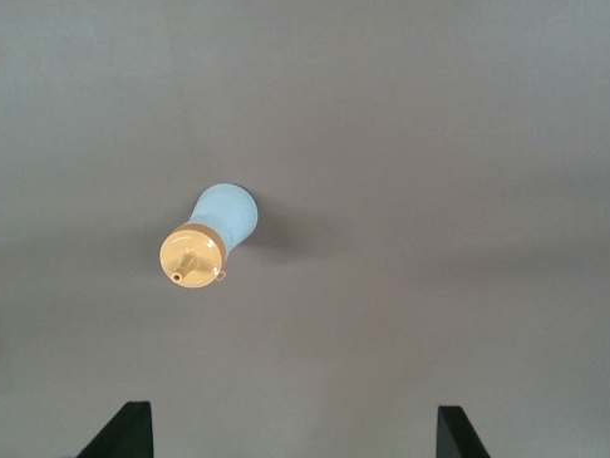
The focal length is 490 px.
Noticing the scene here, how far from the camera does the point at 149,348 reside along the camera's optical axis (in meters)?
0.628

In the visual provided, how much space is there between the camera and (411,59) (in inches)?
20.06

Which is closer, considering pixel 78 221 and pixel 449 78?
pixel 449 78

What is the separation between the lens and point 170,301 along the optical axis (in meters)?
0.607

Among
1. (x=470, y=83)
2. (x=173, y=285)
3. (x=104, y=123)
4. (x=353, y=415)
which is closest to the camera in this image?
(x=470, y=83)

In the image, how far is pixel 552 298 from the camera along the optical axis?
0.574 meters

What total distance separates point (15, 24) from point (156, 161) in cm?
19.7

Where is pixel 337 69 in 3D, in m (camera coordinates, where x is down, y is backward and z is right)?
(-0.169, -0.517, 0.034)

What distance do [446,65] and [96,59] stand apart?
373 millimetres

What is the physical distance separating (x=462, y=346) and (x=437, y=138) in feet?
0.866

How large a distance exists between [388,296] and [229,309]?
0.646 feet

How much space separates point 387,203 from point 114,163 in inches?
12.31

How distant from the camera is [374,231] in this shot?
1.852 feet

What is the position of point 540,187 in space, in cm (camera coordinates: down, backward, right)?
(-4.7, -53.8, 26.7)

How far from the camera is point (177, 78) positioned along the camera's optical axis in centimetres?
53.1

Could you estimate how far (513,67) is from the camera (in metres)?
0.505

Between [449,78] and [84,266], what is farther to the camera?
[84,266]

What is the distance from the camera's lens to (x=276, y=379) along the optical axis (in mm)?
630

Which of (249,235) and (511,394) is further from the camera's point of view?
(511,394)

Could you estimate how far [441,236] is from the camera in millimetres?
562

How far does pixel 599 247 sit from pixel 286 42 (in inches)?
16.85

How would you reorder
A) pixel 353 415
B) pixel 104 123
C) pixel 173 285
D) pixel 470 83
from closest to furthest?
pixel 470 83 → pixel 104 123 → pixel 173 285 → pixel 353 415

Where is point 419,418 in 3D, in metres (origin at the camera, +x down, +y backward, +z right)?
(0.253, -0.634, 0.153)
